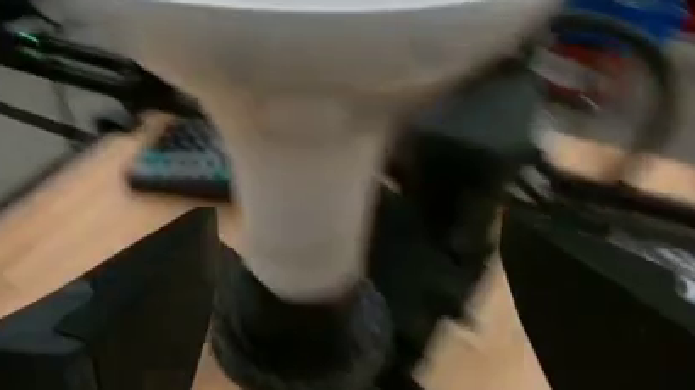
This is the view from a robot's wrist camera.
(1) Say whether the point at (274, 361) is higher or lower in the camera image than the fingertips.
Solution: lower
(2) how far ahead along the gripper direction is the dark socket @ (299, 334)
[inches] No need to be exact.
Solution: 2
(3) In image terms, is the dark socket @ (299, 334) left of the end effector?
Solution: yes
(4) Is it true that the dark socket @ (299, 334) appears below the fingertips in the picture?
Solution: yes
